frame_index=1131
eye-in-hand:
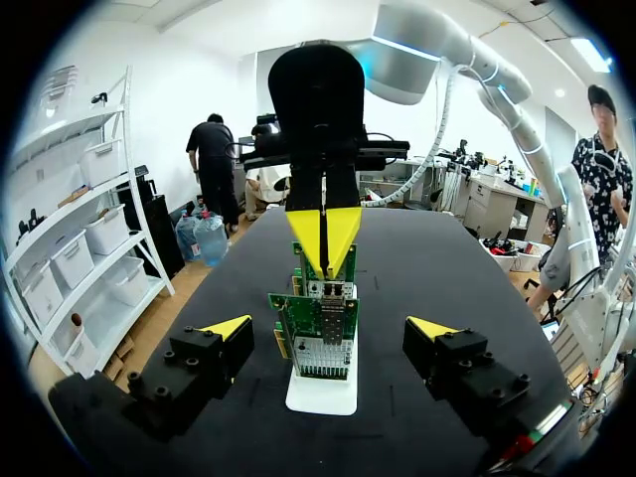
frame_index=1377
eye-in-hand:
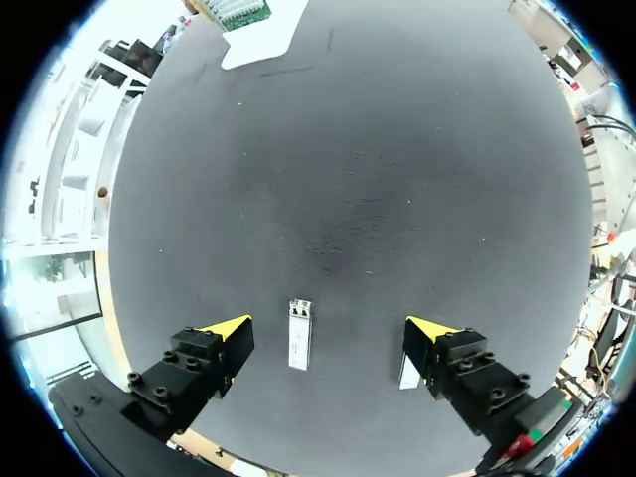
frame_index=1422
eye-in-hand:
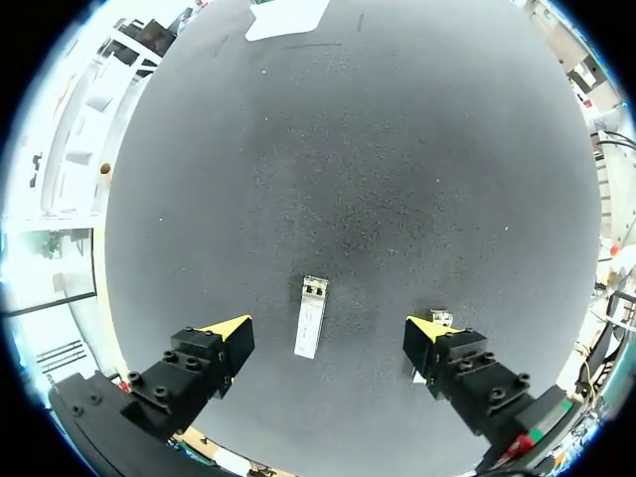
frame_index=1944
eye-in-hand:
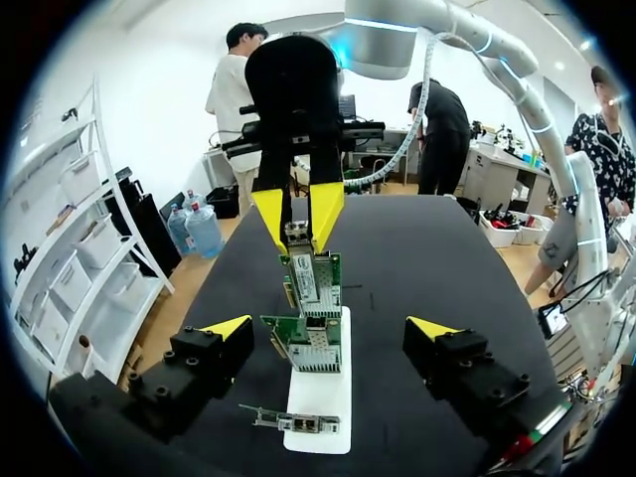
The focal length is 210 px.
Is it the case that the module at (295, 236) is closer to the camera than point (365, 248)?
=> yep
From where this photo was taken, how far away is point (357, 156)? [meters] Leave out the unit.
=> 2.51
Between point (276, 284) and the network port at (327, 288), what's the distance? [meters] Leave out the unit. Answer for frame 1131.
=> 0.27
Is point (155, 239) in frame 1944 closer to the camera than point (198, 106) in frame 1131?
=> yep
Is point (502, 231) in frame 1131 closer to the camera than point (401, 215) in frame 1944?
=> nope
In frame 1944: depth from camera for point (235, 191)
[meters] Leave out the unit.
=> 2.36
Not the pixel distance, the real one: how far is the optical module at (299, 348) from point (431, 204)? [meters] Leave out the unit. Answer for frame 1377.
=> 0.14
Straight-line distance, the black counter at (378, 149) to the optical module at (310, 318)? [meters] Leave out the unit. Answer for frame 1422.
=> 0.12
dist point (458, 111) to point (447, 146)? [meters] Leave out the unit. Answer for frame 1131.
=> 0.61
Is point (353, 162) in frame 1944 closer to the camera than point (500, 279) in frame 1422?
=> nope
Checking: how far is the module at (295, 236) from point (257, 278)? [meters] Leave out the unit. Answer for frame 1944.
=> 0.31
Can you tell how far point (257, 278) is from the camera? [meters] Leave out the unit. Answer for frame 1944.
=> 0.40
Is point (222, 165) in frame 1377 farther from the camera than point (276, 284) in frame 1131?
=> nope
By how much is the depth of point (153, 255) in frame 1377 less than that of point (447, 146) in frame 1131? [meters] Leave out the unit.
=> 2.30
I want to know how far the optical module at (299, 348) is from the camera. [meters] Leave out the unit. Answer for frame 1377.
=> 0.14
